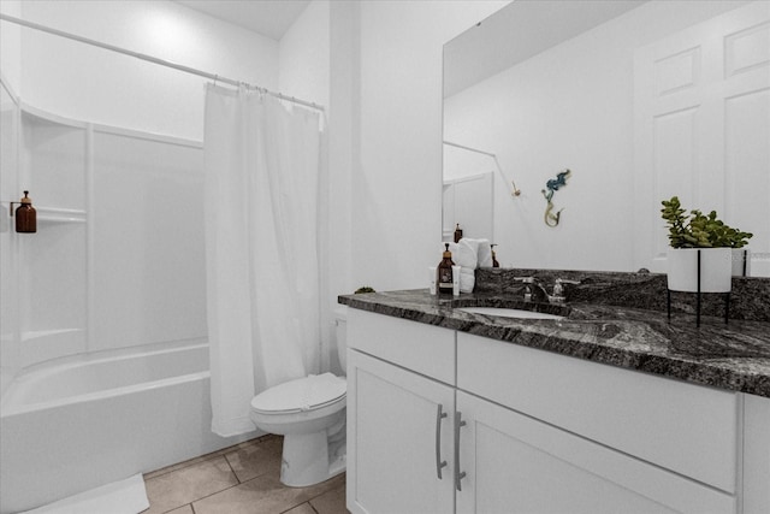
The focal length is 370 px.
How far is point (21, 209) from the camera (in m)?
1.827
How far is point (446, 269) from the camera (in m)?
1.492
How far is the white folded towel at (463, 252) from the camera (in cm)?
154.5
